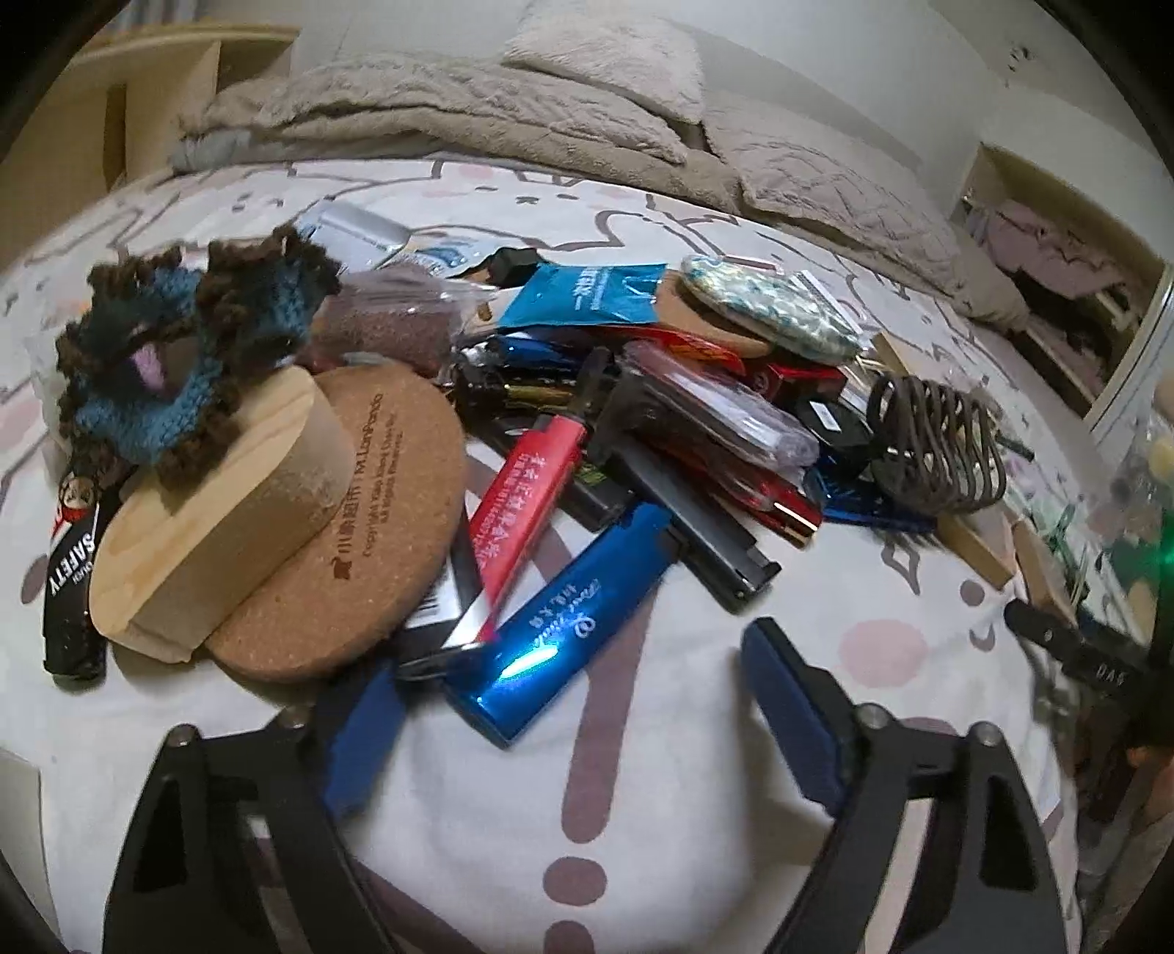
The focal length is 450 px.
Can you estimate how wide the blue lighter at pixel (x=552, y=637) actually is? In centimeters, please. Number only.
2.1
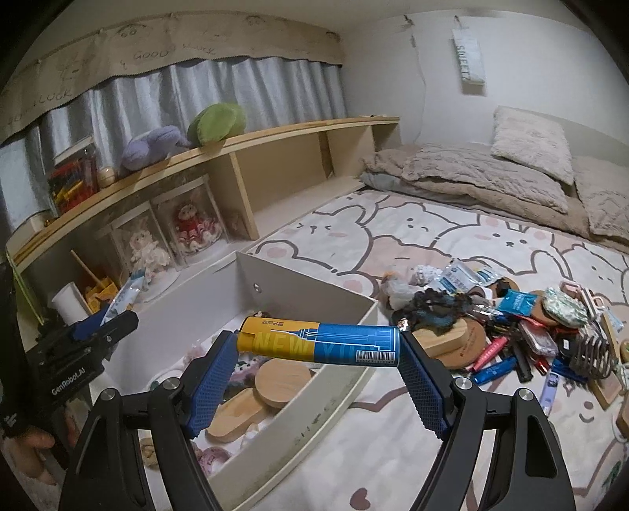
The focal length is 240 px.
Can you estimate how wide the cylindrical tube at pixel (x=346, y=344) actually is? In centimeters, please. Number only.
1.8
